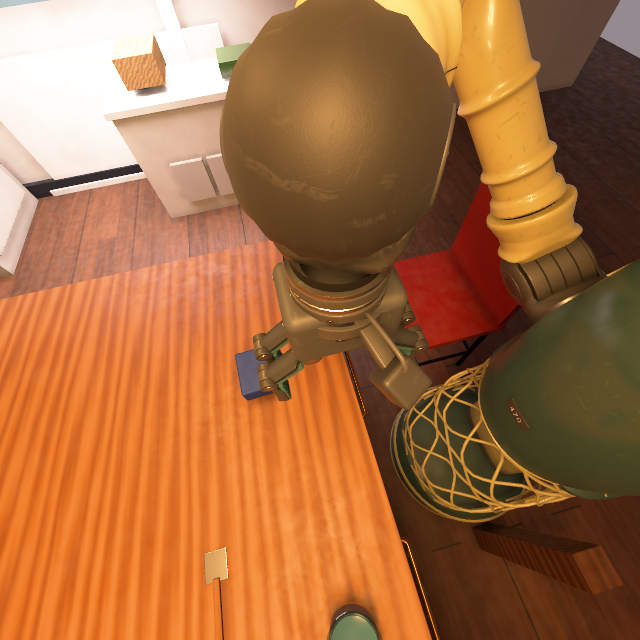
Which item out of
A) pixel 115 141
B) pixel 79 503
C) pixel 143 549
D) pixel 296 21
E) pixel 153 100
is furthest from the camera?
pixel 115 141

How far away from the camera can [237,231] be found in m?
2.324

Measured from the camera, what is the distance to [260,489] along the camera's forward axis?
0.702 m

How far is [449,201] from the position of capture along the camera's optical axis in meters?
2.355

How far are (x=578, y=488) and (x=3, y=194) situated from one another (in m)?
3.595

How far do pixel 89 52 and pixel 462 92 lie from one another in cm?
272.4

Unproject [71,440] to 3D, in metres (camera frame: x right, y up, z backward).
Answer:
(-0.641, -0.311, -0.782)

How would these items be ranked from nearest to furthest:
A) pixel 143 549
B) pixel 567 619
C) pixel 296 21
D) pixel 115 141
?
pixel 296 21 < pixel 143 549 < pixel 567 619 < pixel 115 141

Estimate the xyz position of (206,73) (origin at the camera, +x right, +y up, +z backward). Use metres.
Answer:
(-0.720, 1.564, -1.924)

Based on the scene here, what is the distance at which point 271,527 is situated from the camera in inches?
26.18

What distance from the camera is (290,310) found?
0.605 feet

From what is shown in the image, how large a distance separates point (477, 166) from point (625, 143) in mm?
1299

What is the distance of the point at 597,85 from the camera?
10.046ft

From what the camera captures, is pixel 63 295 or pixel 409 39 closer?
pixel 409 39

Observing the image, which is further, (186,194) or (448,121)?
(186,194)

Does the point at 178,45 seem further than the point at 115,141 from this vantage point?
No

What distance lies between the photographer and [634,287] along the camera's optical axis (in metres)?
0.389

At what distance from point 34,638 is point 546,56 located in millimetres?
4586

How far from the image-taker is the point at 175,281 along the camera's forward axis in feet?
3.356

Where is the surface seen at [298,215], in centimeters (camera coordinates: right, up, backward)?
(-0.7, 3.4, -9.9)

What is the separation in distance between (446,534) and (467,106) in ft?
5.143

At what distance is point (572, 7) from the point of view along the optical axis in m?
2.507

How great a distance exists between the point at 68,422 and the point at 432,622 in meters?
1.009
